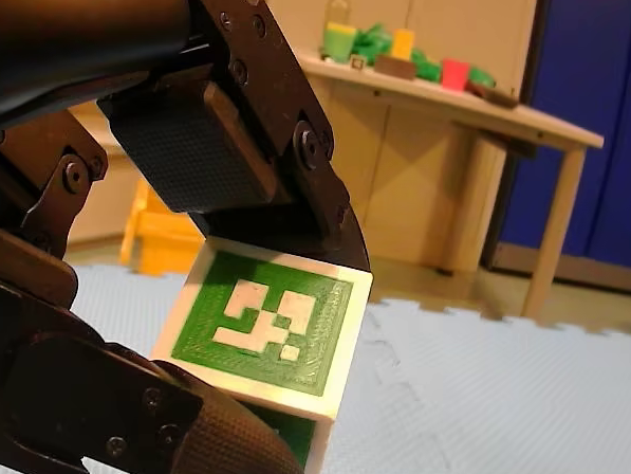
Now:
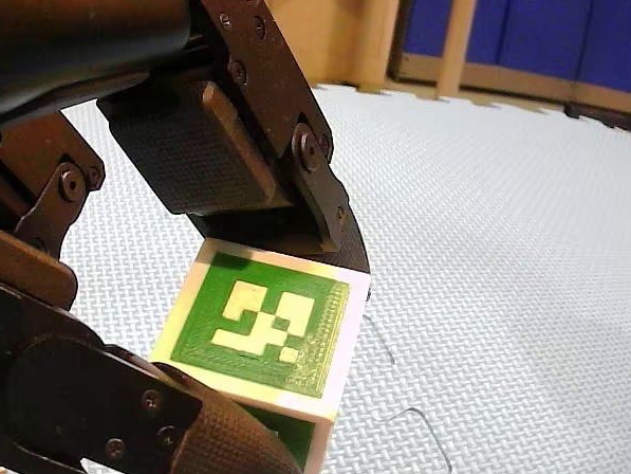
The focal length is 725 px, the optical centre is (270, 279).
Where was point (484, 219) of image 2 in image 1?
[593, 467]
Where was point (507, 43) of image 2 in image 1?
[597, 235]
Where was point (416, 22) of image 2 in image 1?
[514, 210]
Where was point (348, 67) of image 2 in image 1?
[443, 252]
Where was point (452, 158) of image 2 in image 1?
[567, 398]
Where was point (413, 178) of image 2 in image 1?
[534, 422]
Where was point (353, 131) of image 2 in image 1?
[479, 367]
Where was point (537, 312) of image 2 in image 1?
out of view
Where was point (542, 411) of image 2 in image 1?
out of view
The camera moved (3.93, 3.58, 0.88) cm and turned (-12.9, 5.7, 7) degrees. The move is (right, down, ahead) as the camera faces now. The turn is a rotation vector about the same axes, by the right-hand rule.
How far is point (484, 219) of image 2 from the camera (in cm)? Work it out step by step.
In image 1: (593, 467)
Lens distortion: too large to triangulate
Depth by eye ≈ 38.2 cm
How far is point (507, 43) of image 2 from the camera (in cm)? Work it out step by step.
In image 1: (597, 235)
Lens distortion: too large to triangulate
Depth by eye ≈ 235.6 cm
